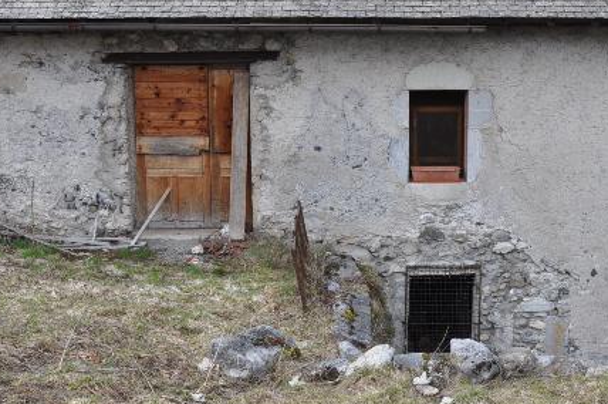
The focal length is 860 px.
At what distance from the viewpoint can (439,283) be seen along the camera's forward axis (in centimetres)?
1043

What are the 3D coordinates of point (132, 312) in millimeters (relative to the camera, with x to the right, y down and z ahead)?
(-1536, 984, 7911)

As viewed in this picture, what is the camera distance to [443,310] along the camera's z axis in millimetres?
10506

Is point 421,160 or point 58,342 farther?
point 421,160

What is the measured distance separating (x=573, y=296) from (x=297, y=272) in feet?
12.3

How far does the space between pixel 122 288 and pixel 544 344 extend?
4971mm

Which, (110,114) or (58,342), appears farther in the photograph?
(110,114)

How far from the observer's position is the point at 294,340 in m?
7.28

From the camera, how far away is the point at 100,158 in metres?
10.2

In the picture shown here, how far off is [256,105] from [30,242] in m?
3.09

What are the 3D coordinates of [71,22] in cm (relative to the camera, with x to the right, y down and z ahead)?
(-257, -200, 956)

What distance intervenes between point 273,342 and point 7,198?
4791 millimetres

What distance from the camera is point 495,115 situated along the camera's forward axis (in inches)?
390

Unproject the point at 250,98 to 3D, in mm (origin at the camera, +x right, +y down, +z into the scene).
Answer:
(-625, -1212, 10101)

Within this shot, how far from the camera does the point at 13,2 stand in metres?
9.77

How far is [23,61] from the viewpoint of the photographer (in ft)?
33.0

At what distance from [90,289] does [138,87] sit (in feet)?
9.24

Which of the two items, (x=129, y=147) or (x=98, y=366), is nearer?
(x=98, y=366)

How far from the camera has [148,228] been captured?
1060cm

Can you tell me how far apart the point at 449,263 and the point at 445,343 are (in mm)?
1031

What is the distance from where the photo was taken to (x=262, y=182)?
33.4ft
